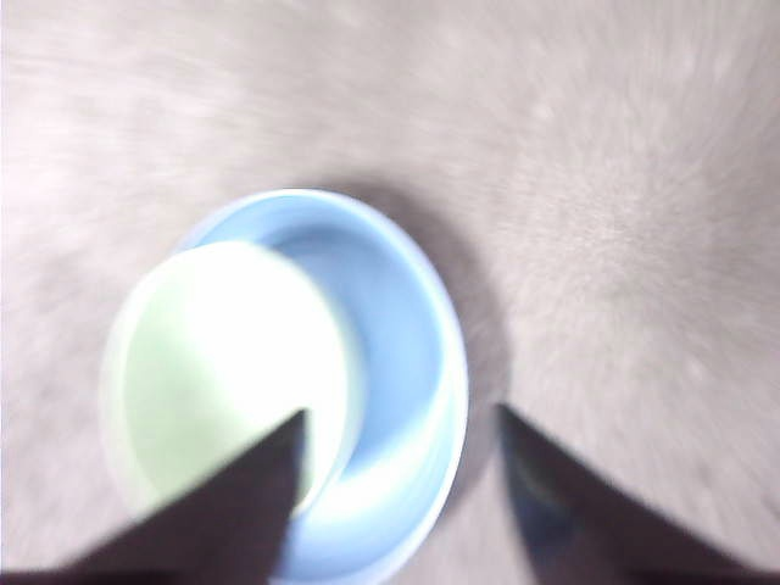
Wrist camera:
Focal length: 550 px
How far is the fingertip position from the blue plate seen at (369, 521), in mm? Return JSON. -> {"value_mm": 156}
